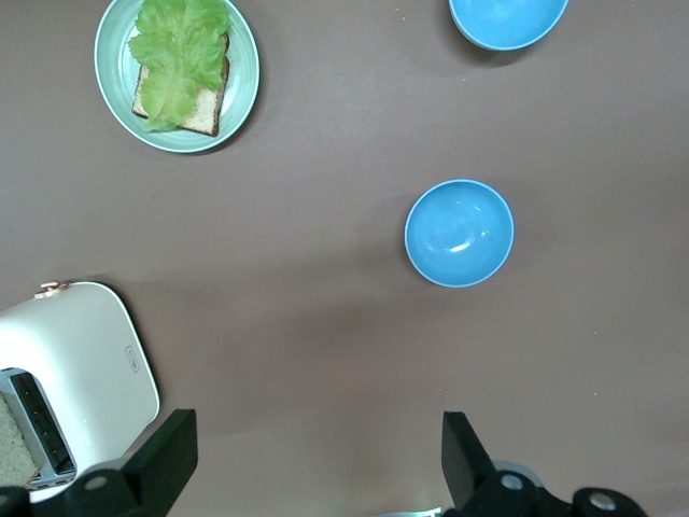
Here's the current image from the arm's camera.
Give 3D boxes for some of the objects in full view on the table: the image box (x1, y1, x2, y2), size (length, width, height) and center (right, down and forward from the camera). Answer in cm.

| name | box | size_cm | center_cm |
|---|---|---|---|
| blue bowl | [405, 180, 515, 288] | [13.3, 12.7, 4.3] | [14.5, -3.2, 53.9] |

